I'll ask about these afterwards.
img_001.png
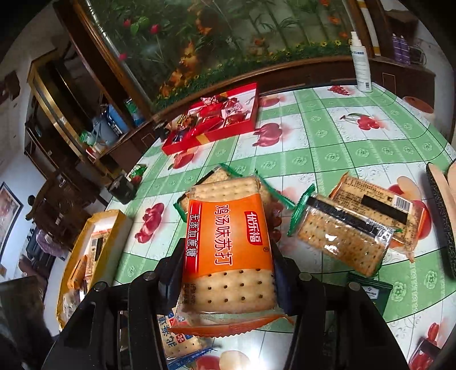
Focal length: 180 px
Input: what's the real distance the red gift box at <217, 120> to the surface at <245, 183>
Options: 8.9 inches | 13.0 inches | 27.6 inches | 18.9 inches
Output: 13.0 inches
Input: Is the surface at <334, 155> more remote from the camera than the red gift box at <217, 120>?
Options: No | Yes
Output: No
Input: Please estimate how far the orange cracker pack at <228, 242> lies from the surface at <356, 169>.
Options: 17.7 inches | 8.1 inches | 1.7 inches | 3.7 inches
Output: 8.1 inches
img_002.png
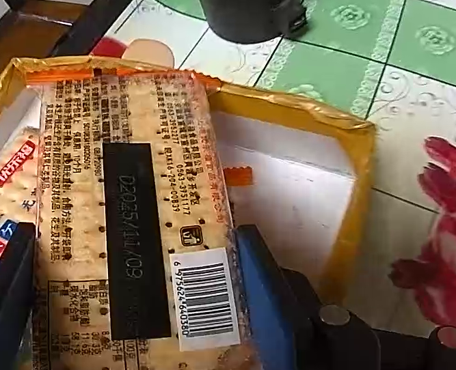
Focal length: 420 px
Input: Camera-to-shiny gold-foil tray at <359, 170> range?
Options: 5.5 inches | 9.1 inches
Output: 5.5 inches
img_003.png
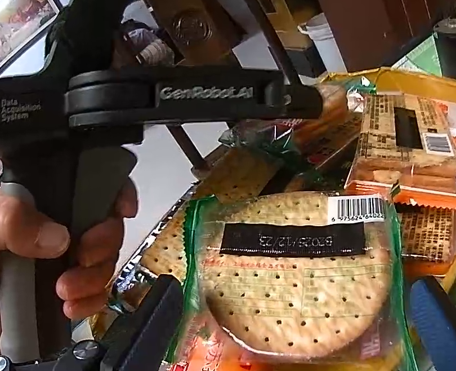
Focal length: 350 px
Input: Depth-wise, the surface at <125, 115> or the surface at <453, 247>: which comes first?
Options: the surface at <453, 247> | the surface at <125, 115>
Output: the surface at <125, 115>
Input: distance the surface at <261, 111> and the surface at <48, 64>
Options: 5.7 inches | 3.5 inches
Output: 3.5 inches
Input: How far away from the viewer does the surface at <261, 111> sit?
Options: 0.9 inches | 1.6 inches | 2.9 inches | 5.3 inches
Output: 5.3 inches
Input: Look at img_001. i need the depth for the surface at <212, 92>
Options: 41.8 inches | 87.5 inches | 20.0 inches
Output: 41.8 inches
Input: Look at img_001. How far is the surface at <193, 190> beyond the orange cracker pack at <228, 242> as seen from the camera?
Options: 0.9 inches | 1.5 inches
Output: 1.5 inches
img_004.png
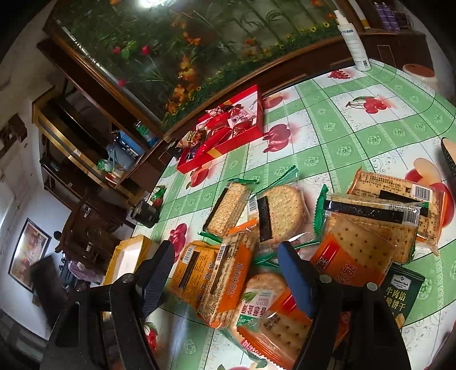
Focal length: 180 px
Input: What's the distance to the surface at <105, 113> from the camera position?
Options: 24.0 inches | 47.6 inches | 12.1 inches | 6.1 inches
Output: 47.6 inches
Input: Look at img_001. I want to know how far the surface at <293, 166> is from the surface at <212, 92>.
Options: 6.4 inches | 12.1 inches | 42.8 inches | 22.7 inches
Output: 42.8 inches
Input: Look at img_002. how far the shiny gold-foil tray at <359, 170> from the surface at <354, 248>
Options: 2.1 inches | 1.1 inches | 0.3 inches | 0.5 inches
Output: 1.1 inches
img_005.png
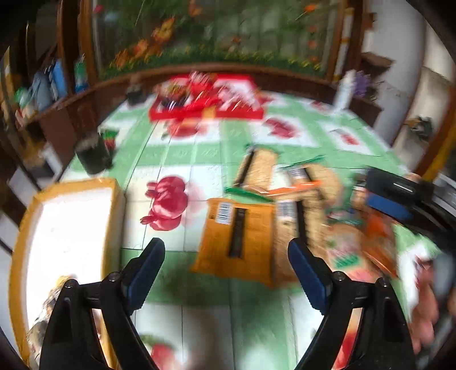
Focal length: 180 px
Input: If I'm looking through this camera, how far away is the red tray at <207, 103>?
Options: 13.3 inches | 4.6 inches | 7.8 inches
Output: 13.3 inches
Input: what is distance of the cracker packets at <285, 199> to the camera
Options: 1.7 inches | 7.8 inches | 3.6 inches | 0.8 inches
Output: 7.8 inches
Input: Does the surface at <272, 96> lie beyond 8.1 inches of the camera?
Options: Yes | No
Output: Yes
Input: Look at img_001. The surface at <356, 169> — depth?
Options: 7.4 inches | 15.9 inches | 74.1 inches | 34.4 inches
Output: 7.4 inches
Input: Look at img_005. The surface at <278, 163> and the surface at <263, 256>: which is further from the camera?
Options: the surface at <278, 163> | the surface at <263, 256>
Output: the surface at <278, 163>
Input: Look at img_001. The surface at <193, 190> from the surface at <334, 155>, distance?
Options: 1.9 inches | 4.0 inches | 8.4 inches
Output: 8.4 inches
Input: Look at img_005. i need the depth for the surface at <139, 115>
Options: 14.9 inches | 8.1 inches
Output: 14.9 inches
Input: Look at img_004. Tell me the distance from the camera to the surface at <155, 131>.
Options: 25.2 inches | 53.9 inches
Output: 53.9 inches
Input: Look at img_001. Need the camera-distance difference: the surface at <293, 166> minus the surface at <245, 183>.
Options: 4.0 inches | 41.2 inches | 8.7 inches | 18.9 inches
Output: 4.0 inches
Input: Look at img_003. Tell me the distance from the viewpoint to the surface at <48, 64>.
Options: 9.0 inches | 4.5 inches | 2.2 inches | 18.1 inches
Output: 4.5 inches
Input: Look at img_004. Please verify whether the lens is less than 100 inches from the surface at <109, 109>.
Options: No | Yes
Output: Yes
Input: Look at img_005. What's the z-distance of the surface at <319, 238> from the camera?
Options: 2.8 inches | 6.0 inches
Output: 6.0 inches
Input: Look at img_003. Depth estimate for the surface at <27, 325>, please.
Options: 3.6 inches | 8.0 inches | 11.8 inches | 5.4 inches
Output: 5.4 inches
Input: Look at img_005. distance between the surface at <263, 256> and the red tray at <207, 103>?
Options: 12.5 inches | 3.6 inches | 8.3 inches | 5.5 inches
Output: 12.5 inches
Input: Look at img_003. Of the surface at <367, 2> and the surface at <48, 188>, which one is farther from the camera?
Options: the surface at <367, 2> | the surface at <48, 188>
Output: the surface at <367, 2>
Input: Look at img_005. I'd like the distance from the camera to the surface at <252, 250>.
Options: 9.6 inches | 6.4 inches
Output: 6.4 inches
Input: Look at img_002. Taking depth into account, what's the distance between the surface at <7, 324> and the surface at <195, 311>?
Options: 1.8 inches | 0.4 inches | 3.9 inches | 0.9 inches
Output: 1.8 inches
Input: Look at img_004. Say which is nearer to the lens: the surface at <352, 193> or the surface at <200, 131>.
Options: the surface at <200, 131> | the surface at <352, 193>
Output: the surface at <352, 193>
